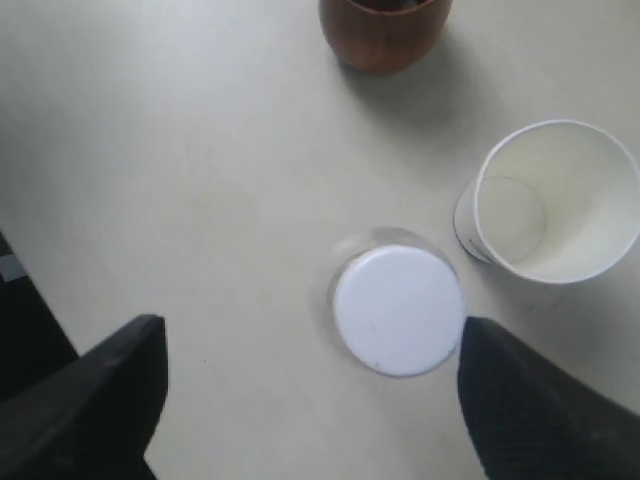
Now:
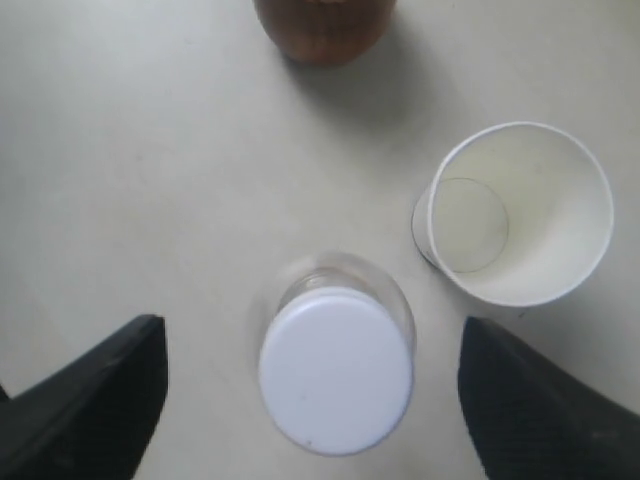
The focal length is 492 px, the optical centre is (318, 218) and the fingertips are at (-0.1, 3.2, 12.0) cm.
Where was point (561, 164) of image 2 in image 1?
[599, 161]
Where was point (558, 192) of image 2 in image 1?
[595, 188]
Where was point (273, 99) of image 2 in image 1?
[330, 103]
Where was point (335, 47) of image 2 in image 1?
[391, 55]
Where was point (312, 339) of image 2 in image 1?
[379, 282]
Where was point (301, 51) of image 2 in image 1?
[360, 58]
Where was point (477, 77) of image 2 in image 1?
[520, 84]
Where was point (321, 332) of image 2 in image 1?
[386, 277]
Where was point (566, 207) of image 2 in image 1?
[602, 202]
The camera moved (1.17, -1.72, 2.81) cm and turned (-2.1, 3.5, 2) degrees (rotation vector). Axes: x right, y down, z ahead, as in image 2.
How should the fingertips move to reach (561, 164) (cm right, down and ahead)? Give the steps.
In image 1: (599, 161)
Lens distortion: small
Corrected for the turn = (599, 161) rotated by (2.1, -3.5, -2) degrees = (559, 136)
Disparity in y = 136 - 164 = -28 px
Pixels from centre = 136 - 218 = -82 px
Depth = (focal length * move down - pixels from centre * move ahead) / disparity = (492 * (-1.72) - (-82) * 2.81) / (-28) = (-846.24 - (-230.42)) / (-28) = -615.82 / (-28) = 22.0 cm
Right of the camera = (x - centre x) * depth / focal length = (561 - 318) * 22.0 / 492 = 10.9 cm
Down from the camera = (y - centre y) * depth / focal length = (164 - 218) * 22.0 / 492 = -2.4 cm
From the fingertips = (right, down, depth) - fingertips = (10.9, -2.4, 22.0) - (-0.1, 3.2, 12.0) = (11.0, -5.6, 10.0) cm
Is that point where the fingertips would close? no
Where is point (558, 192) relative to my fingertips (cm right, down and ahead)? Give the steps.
In image 1: (595, 188)
Lens distortion: small
Corrected for the turn = (595, 188) rotated by (2.1, -3.5, -2) degrees = (556, 162)
Disparity in y = 162 - 192 = -30 px
Pixels from centre = 162 - 218 = -56 px
Depth = (focal length * move down - pixels from centre * move ahead) / disparity = (492 * (-1.72) - (-56) * 2.81) / (-30) = (-846.24 - (-157.36)) / (-30) = -688.88 / (-30) = 23.0 cm
Right of the camera = (x - centre x) * depth / focal length = (558 - 318) * 23.0 / 492 = 11.2 cm
Down from the camera = (y - centre y) * depth / focal length = (192 - 218) * 23.0 / 492 = -1.2 cm
From the fingertips = (right, down, depth) - fingertips = (11.2, -1.2, 23.0) - (-0.1, 3.2, 12.0) = (11.3, -4.4, 11.0) cm
Is that point where the fingertips would close? no
